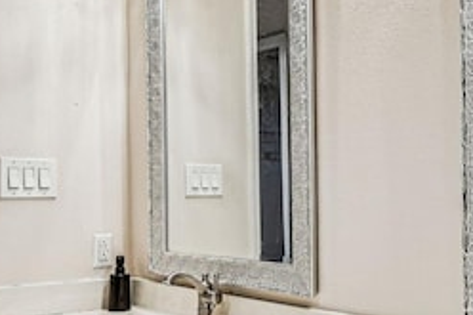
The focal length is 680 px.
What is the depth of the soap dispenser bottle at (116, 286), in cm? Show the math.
Edges: (118, 254), (118, 311)
Actual span ~ 17.8 cm
Span in the image = 311 - 254 = 57 px
Distance = focal length * actual span / span in the image = 680 * 17.8 / 57 = 212.4 cm
